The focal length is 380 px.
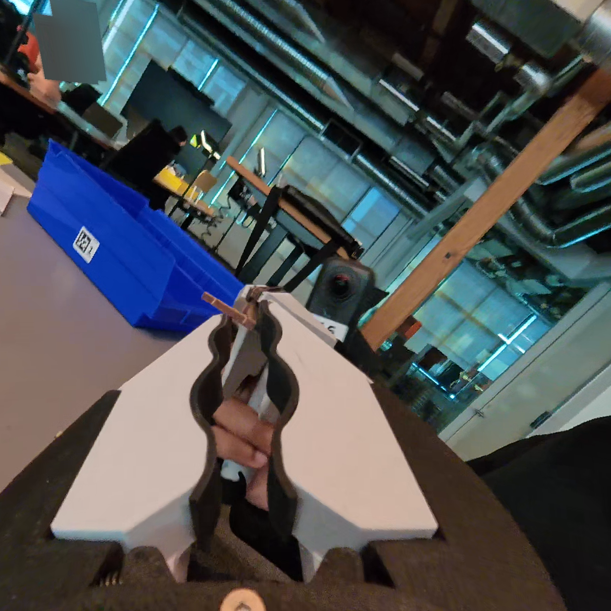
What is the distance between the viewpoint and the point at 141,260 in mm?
440

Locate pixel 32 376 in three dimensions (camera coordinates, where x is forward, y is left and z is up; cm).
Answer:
(24.9, 20.2, -5.3)

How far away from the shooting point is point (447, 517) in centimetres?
6.6

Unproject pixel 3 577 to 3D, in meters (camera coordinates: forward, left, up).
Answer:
(0.046, 0.045, -0.041)

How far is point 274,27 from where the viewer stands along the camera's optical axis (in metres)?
5.144

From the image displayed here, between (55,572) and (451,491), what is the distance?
69 mm

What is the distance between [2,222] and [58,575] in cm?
52.7

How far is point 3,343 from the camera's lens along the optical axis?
25.5cm

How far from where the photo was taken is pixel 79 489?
0.061 meters

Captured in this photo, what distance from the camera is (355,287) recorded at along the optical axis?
0.312m

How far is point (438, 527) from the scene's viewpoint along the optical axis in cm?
6.5

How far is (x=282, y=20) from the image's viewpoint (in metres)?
4.796

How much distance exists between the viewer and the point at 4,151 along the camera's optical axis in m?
2.749

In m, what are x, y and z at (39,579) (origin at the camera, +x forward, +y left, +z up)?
(0.047, 0.040, -0.041)
